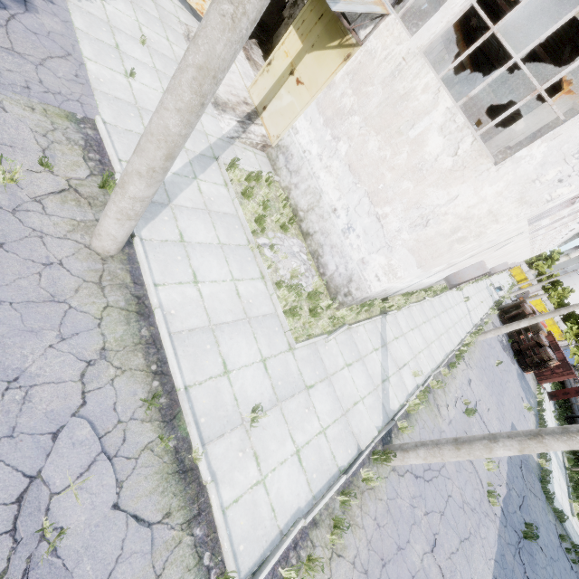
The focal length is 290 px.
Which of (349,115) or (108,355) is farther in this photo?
(349,115)

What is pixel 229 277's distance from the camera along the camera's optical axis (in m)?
6.91

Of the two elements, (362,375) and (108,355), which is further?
(362,375)

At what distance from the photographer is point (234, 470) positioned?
16.4ft

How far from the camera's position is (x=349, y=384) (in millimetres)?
8266

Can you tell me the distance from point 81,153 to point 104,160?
0.41 metres

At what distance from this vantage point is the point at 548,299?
254 feet

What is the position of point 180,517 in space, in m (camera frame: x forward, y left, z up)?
(4.19, 1.58, -3.29)

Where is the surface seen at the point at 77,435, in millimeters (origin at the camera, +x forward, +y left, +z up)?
(3768, 2761, -1901)

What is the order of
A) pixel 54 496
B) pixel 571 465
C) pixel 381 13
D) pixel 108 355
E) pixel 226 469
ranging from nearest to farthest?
pixel 54 496
pixel 108 355
pixel 226 469
pixel 381 13
pixel 571 465

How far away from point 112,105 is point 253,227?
4.31 meters

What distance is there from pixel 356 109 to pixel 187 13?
9048 millimetres

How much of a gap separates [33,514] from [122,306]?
2.80 m

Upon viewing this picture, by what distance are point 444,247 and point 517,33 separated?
18696 millimetres

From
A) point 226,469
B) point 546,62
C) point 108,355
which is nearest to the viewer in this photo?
point 108,355

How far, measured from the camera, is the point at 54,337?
4.10 meters

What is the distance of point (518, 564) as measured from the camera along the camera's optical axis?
1045cm

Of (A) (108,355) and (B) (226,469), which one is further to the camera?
(B) (226,469)

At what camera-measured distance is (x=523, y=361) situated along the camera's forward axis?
26.9 m

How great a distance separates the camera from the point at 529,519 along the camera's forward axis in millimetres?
12898

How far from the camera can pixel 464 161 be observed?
273 inches

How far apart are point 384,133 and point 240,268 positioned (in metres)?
5.51

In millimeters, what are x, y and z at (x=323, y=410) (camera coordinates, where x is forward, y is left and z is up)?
(7109, -833, -2966)
